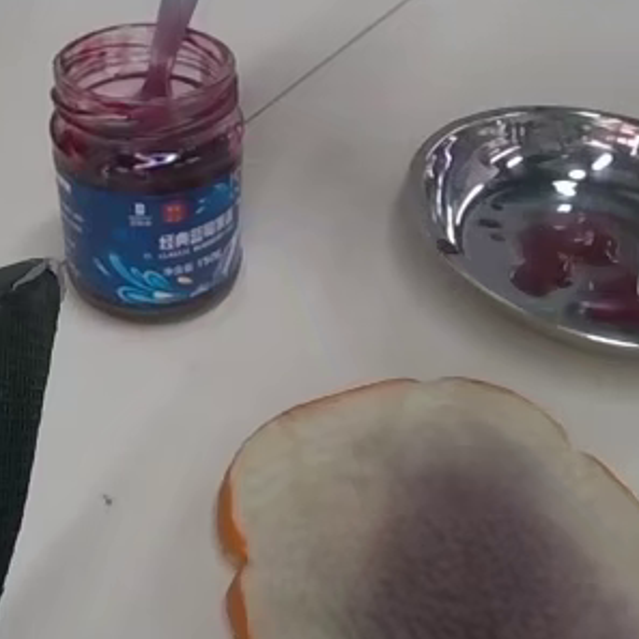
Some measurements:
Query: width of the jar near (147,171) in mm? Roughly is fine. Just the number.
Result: 52
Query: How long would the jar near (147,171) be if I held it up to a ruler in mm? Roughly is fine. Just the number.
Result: 88
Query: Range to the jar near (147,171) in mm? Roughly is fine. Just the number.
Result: 231
